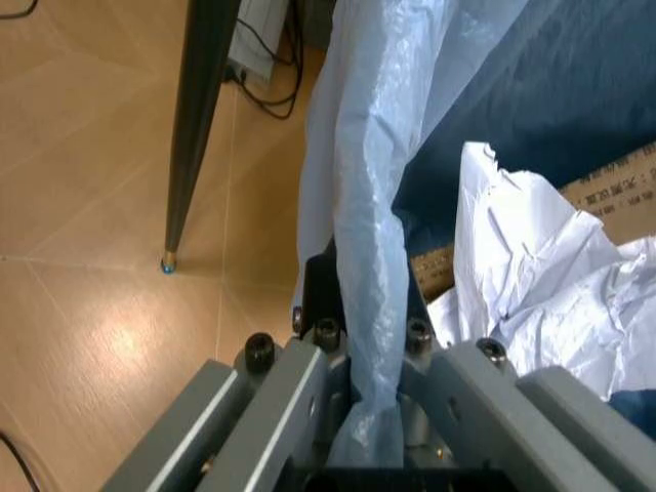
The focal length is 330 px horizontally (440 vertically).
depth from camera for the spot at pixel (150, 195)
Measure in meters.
0.784 m, roughly.
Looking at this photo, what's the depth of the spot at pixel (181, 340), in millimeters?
Close to 745 mm.
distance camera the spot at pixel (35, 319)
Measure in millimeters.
I'd estimate 652 mm.
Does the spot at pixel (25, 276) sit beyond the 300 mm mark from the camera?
Yes
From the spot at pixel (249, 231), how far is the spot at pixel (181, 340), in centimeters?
Looks like 25.4 cm.
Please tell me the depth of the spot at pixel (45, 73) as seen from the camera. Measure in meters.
The depth is 0.755 m.
